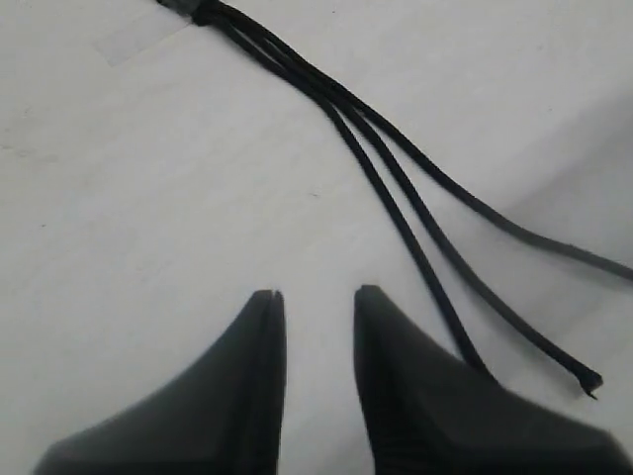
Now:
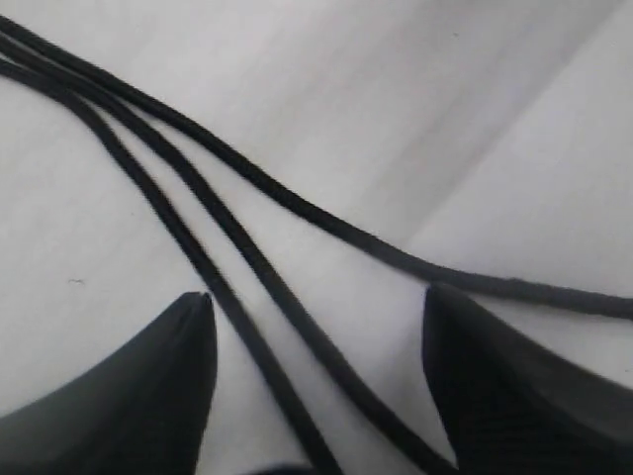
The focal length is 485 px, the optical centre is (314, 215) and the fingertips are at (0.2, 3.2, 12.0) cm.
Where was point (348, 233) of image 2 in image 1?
[480, 206]
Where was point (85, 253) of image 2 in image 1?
[319, 181]
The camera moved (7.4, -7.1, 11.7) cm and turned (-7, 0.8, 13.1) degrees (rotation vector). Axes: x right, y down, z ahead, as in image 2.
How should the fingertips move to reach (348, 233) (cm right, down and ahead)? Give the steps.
In image 1: (480, 206)
Lens distortion: small
Corrected for the turn = (480, 206) rotated by (7, -0.8, -13.1) degrees = (462, 110)
Disparity in y = 110 - 233 = -123 px
Pixels from centre = 110 - 215 = -105 px
Depth = (focal length * move down - pixels from centre * move ahead) / disparity = (485 * (-7.1) - (-105) * 11.7) / (-123) = (-3443.5 - (-1228.5)) / (-123) = -2215 / (-123) = 18.0 cm
Right of the camera = (x - centre x) * depth / focal length = (348 - 314) * 18.0 / 485 = 1.3 cm
Down from the camera = (y - centre y) * depth / focal length = (233 - 215) * 18.0 / 485 = 0.7 cm
From the fingertips = (right, down, depth) - fingertips = (1.3, 0.7, 18.0) - (0.2, 3.2, 12.0) = (1.1, -2.5, 6.0) cm
If I closed now, would that point be between the fingertips? no
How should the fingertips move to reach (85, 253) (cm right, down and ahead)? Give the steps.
In image 1: (319, 181)
Lens distortion: small
Corrected for the turn = (319, 181) rotated by (7, -0.8, -13.1) degrees = (298, 122)
Disparity in x = 298 - 85 = 213 px
Pixels from centre = 298 - 314 = -16 px
Depth = (focal length * move right - pixels from centre * move ahead) / disparity = (485 * 7.4 - (-16) * 11.7) / 213 = (3589 - (-187.2)) / 213 = 3776.2 / 213 = 17.7 cm
Right of the camera = (x - centre x) * depth / focal length = (85 - 314) * 17.7 / 485 = -8.4 cm
Down from the camera = (y - centre y) * depth / focal length = (253 - 215) * 17.7 / 485 = 1.4 cm
From the fingertips = (right, down, depth) - fingertips = (-8.4, 1.4, 17.7) - (0.2, 3.2, 12.0) = (-8.6, -1.8, 5.7) cm
If I closed now, would that point be between the fingertips? no
